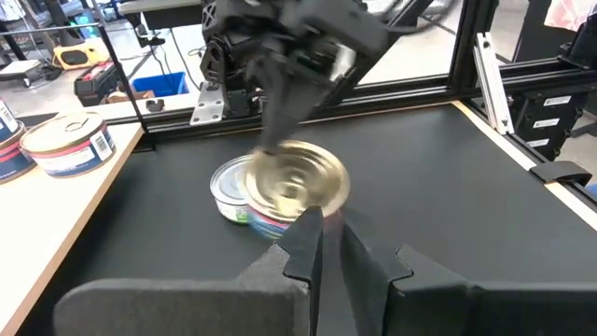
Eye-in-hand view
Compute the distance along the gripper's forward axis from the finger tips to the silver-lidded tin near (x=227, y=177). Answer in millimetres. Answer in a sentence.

Projected onto the approach axis, the distance from the fingertips to the silver-lidded tin near (x=227, y=177) comes to 220 millimetres.

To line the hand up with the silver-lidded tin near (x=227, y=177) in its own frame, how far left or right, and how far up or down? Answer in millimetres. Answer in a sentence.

The alignment correction needed for the silver-lidded tin near (x=227, y=177) in gripper coordinates is 94 millimetres to the left and 68 millimetres down.

